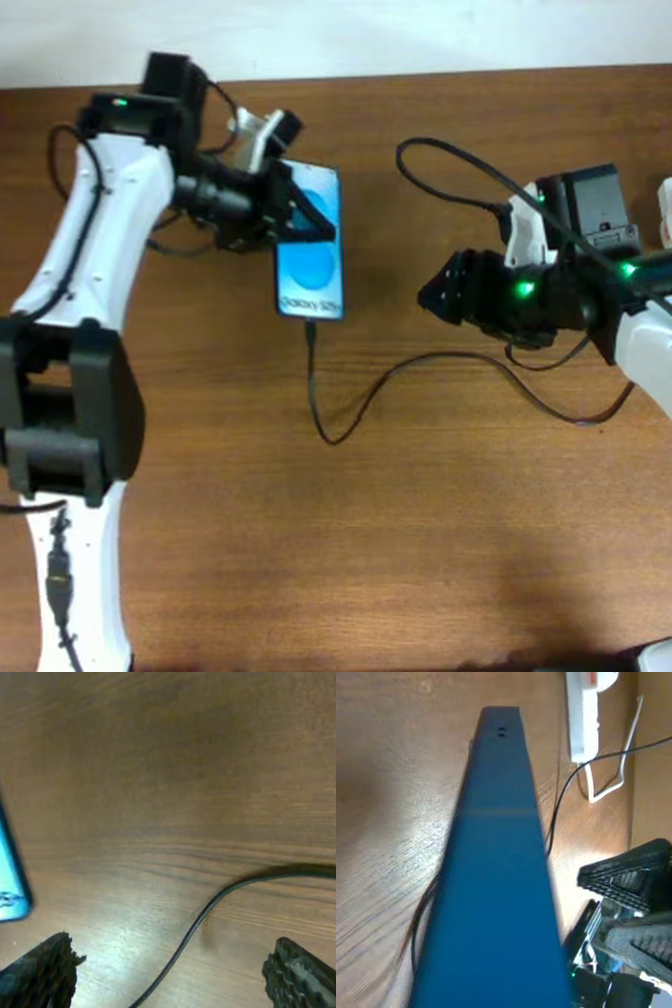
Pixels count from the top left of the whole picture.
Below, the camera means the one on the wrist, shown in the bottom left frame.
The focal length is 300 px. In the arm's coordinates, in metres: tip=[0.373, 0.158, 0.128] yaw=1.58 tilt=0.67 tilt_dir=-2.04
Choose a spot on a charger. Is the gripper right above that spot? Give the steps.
Charger: at (249, 879)
Going straight down, the gripper lands at: (292, 869)
Gap right in the image ≈ -0.031 m
Gap up in the image ≈ -0.013 m
Image right, in the arm's axes = (cos(yaw), sin(yaw)) = (cos(1.58), sin(1.58)) = (-0.009, 1.000)
Image up, in the arm's axes = (-sin(yaw), cos(yaw)) = (-1.000, -0.009)
Move = gap right · image right + gap up · image up = -0.031 · (-0.009, 1.000) + (-0.013) · (-1.000, -0.009) = (0.013, -0.031) m
Target = tip + move = (0.373, 0.158) + (0.013, -0.031) = (0.386, 0.127) m
Length of the move = √(0.013² + (-0.031)²) = 0.034 m
Lined up (within 0.02 m)? 0.034 ≥ 0.02, so no
